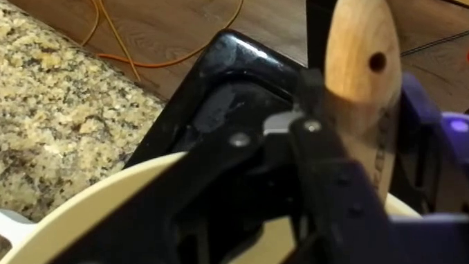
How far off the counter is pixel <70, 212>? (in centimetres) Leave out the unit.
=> 17.2
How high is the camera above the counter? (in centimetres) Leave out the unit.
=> 39.3
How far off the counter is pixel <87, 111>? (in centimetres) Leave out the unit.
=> 0.0
